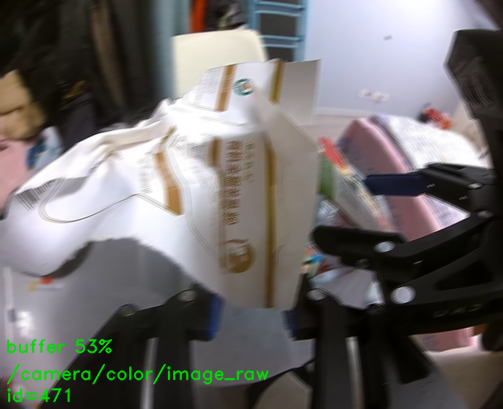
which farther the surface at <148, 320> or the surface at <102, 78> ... surface at <102, 78>
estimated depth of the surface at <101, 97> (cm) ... 25.5
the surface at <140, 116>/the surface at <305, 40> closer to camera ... surface at <140, 116>
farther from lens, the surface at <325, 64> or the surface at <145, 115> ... surface at <325, 64>
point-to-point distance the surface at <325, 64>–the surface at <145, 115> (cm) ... 134.6
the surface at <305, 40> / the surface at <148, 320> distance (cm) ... 139.8
